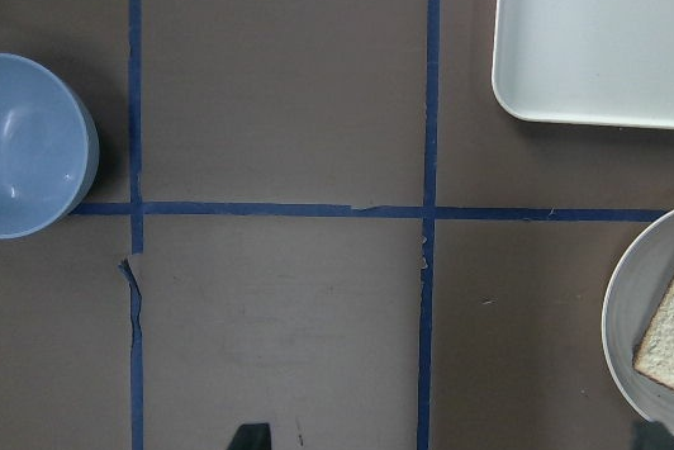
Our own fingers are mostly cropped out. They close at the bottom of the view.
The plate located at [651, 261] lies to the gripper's right.
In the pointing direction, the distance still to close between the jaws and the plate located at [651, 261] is 32.4 cm.
